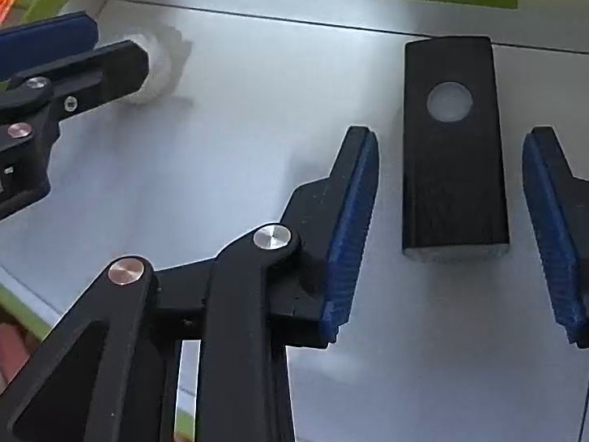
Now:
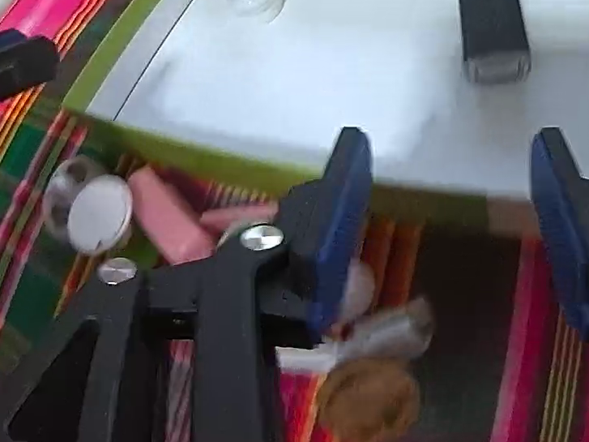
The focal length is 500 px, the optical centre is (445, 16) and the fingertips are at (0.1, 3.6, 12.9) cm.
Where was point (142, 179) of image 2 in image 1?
[6, 334]
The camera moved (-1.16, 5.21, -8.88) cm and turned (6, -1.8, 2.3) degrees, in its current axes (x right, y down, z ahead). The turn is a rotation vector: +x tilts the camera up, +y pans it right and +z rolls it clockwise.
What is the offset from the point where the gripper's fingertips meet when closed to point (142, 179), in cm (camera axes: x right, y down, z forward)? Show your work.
Same point in image 1: (6, 334)
Lens distortion: too large to triangulate
Depth by eye: about 16.8 cm
Right of the camera: about -12.3 cm
Down from the camera: about 6.6 cm
Offset = (right, down, depth) - fingertips = (-12.3, 6.6, 16.8) - (0.1, 3.6, 12.9) = (-12.4, 3.0, 3.9) cm
Between the fingers? no
